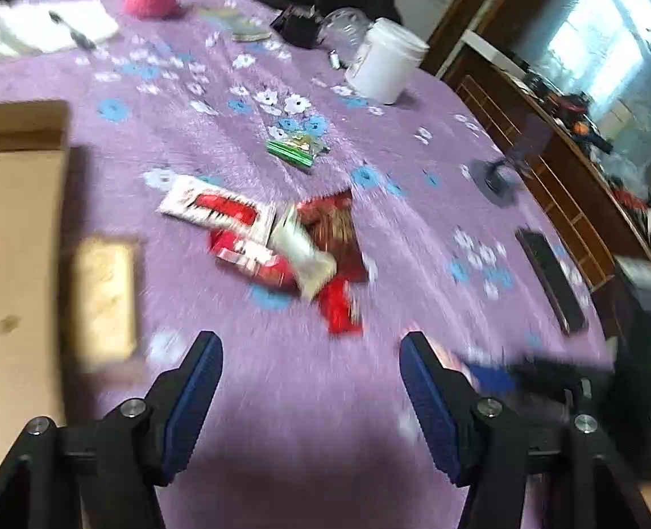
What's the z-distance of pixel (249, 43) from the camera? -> approx. 39.5 cm
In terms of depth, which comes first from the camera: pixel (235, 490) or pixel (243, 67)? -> pixel (235, 490)
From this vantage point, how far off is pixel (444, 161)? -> approx. 41.6 cm
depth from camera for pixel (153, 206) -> approx. 19.7 cm
